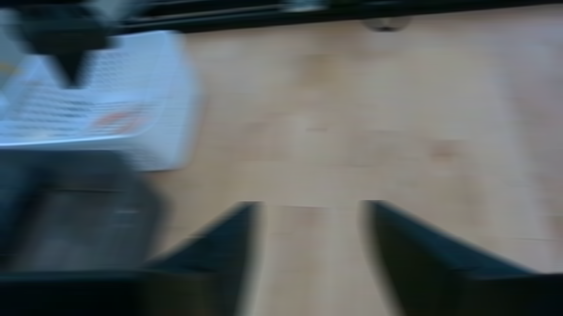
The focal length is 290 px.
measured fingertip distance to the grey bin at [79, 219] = 328 millimeters
